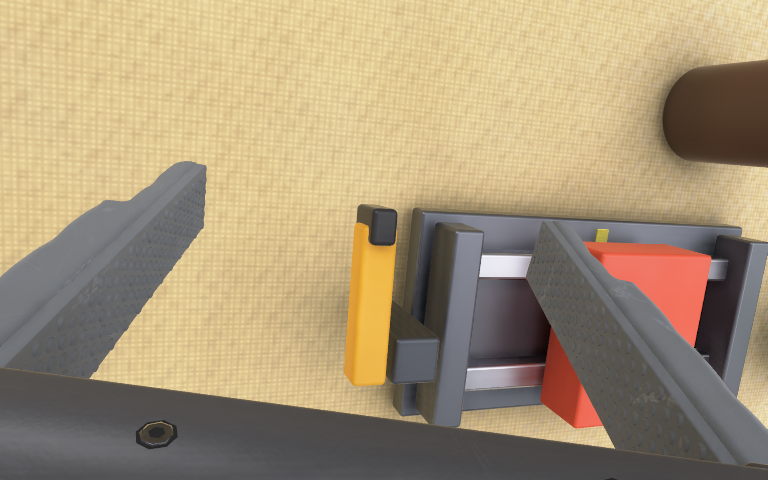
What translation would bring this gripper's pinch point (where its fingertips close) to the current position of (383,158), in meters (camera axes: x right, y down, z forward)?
(0.004, -0.035, 0.077)

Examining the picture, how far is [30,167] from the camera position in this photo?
0.23 meters

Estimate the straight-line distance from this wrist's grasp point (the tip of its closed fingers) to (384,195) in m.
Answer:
0.08

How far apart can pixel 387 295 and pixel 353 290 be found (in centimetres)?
1.4

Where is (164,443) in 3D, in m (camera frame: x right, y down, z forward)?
(-0.026, 0.024, 0.068)

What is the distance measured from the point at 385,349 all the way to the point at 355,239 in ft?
0.15

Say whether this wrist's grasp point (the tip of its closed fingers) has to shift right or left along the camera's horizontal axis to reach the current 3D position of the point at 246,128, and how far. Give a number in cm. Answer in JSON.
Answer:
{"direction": "left", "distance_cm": 5.9}

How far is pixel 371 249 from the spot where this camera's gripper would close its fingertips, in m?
0.01

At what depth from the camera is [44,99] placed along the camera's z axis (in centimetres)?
23.2

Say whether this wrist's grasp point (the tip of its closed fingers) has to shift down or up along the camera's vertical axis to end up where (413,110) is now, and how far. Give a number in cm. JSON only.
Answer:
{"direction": "up", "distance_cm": 5.9}

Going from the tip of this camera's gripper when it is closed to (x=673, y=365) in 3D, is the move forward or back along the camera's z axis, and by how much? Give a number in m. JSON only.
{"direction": "back", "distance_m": 0.082}

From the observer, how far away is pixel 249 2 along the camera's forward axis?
25.1 centimetres

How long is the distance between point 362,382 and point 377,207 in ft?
0.22

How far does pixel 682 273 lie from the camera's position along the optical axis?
287mm

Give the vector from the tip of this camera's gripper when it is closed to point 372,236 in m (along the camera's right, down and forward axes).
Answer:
(0.000, 0.005, 0.002)

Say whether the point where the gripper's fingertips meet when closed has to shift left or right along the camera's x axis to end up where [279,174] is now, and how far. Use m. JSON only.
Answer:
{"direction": "left", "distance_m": 0.045}

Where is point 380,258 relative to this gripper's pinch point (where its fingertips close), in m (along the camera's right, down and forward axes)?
(0.003, 0.013, 0.008)

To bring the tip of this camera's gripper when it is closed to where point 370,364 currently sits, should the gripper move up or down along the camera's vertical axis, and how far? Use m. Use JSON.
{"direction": "down", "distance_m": 0.054}

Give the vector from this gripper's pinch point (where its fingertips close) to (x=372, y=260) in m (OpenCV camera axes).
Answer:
(0.000, 0.014, 0.007)

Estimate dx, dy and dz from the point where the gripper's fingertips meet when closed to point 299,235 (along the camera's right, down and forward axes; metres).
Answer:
(-0.037, 0.004, 0.070)
